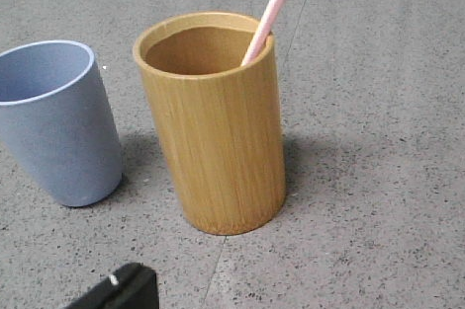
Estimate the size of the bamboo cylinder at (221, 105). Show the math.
Physical span ≈ 15.0 cm
Endpoints: (193, 13), (258, 226)
Span in the image = √((258 − 193)² + (226 − 13)²) = 223 px
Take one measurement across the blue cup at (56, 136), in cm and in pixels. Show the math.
Physical span ≈ 11.9 cm
Endpoints: (29, 44), (77, 205)
Span in the image = √((77 − 29)² + (205 − 44)²) = 168 px
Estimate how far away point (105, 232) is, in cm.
35.2
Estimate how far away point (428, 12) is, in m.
0.592
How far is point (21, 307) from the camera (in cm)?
30.9
